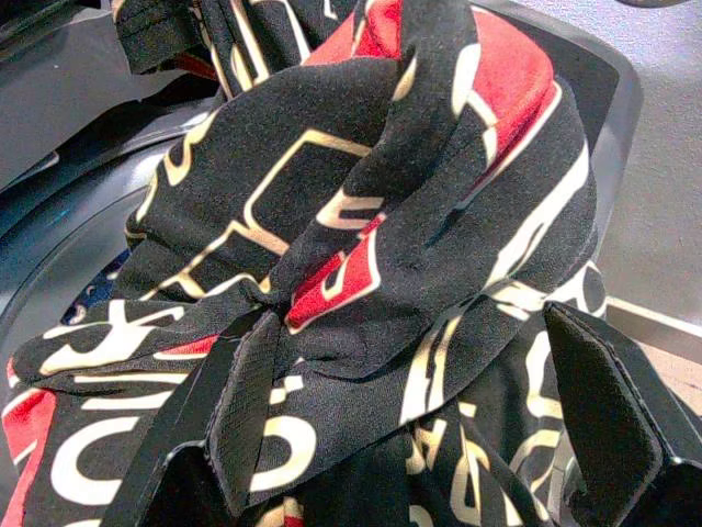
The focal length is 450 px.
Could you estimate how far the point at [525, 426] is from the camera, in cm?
It's 11.0 centimeters away.
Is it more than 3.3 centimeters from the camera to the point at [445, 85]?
yes
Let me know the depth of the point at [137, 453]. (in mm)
The depth is 67 millimeters.
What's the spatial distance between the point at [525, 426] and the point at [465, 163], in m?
They're about 0.068 meters apart.
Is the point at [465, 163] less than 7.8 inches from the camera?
yes
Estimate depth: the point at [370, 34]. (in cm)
I'd estimate 9.4 centimeters.
